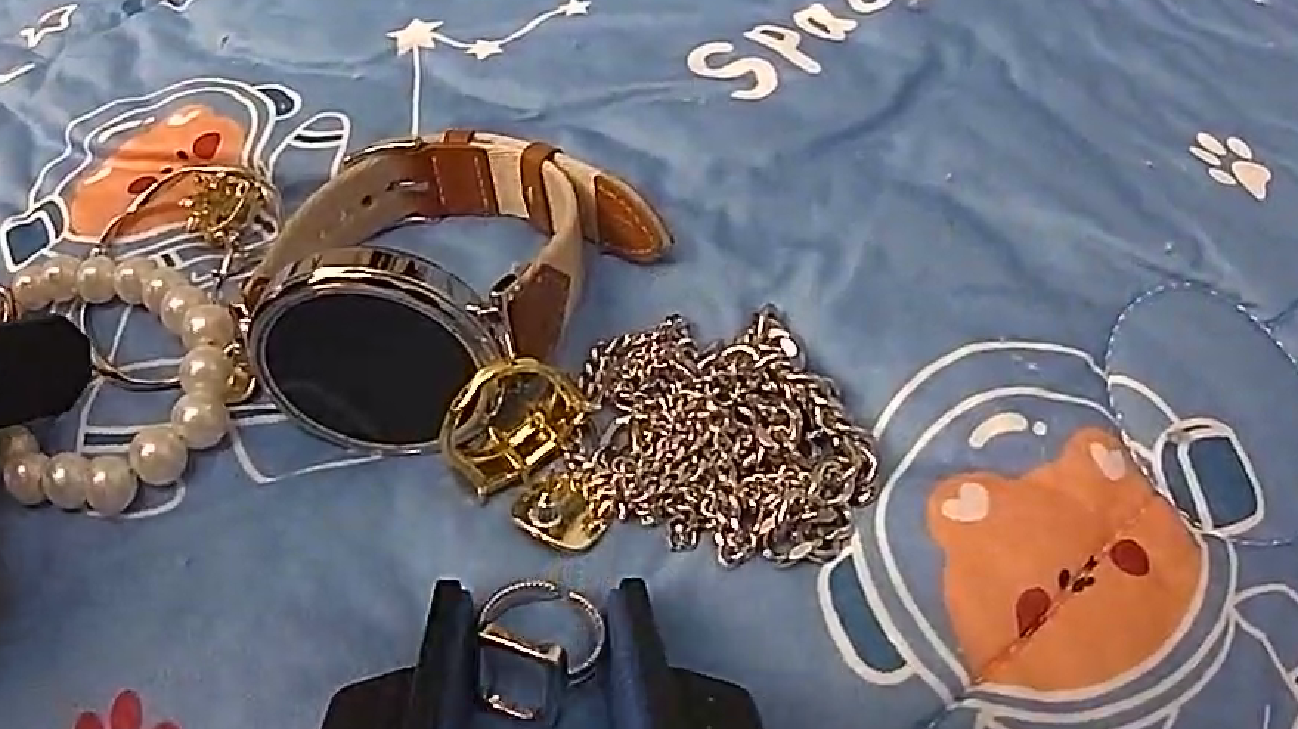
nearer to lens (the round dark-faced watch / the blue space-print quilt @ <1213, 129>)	The round dark-faced watch.
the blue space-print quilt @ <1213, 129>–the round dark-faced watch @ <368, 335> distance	7 inches.
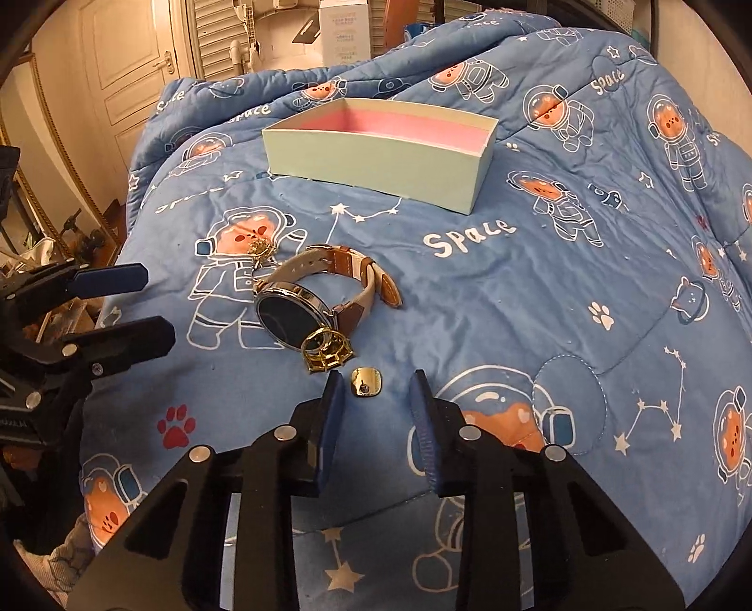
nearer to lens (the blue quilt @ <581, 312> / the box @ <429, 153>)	The blue quilt.
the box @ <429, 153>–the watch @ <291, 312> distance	6 inches.
